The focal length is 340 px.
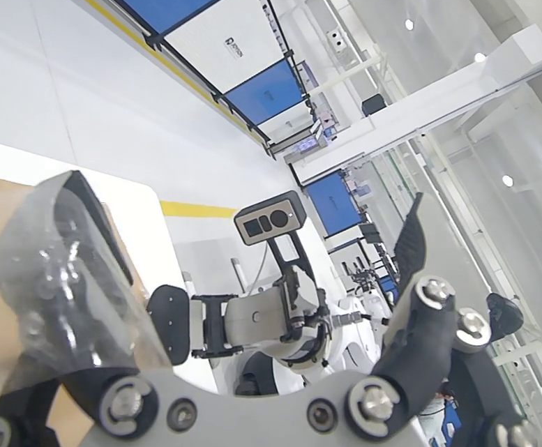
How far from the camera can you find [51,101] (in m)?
1.370

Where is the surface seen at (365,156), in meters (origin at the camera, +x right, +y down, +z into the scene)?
(2.263, -1.613, 7.984)

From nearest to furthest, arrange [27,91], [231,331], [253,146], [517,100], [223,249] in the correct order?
[231,331]
[27,91]
[223,249]
[253,146]
[517,100]

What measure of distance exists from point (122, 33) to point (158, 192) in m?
1.425

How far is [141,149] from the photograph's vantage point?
198.8 cm

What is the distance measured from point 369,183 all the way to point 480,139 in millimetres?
3329

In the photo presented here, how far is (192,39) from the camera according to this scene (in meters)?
2.985

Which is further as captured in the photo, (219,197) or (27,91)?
(219,197)

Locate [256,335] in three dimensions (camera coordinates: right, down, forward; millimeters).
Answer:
(-12, 89, 280)

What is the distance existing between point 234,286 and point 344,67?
8.054 meters

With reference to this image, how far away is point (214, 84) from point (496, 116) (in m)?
8.270

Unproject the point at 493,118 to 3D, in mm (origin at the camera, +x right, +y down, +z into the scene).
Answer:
(5941, -2778, 8729)

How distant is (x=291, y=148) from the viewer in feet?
24.566

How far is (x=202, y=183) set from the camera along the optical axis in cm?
272.8

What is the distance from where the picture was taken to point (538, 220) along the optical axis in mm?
9052

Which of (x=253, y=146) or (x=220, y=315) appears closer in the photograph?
(x=220, y=315)

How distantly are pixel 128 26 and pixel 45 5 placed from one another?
103.5 cm

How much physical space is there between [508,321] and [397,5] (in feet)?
31.823

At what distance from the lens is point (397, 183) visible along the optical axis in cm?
947.2

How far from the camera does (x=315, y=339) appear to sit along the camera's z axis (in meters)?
0.317

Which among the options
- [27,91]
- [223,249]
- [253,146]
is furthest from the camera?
[253,146]

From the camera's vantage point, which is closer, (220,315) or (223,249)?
(220,315)

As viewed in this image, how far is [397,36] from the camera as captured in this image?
868.5 centimetres
